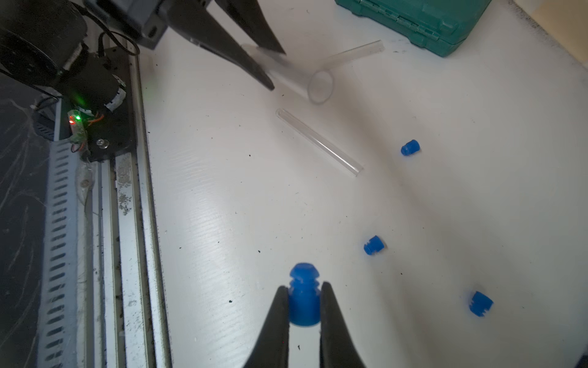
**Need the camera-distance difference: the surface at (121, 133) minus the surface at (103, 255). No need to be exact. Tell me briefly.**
My estimate is 43 mm.

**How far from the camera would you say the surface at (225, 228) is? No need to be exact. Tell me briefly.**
Roughly 264 mm.

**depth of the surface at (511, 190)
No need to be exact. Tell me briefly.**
The camera is 282 mm from the surface at (511, 190).

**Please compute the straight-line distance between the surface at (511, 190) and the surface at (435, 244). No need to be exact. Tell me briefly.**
My estimate is 138 mm.

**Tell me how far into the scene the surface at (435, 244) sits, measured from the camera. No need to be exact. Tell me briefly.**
I'd estimate 258 mm.

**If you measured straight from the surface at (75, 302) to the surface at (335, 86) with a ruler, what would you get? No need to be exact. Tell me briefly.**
Estimated: 432 mm.

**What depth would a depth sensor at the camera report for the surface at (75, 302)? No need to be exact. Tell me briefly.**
Its depth is about 236 mm.

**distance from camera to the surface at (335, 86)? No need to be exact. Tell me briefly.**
339 mm or so.

